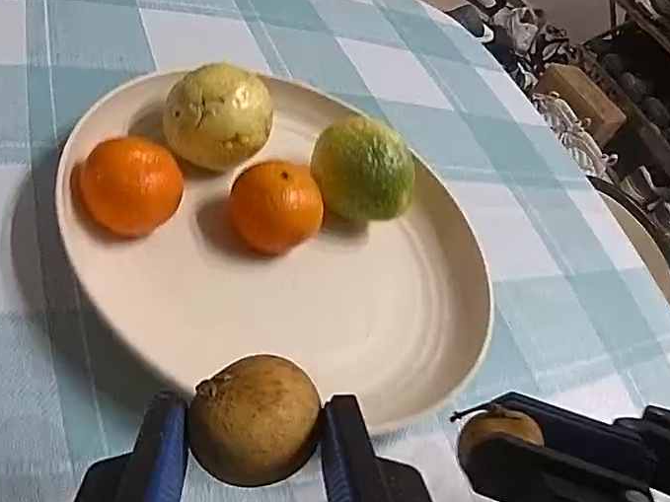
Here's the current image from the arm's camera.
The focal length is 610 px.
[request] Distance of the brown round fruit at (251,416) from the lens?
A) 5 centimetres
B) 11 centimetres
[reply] B) 11 centimetres
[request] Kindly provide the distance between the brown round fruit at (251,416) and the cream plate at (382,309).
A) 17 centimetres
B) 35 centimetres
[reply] A) 17 centimetres
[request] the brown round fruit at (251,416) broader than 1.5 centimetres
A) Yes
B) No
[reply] A) Yes
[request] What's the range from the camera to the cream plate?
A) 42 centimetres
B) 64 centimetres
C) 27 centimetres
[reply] C) 27 centimetres
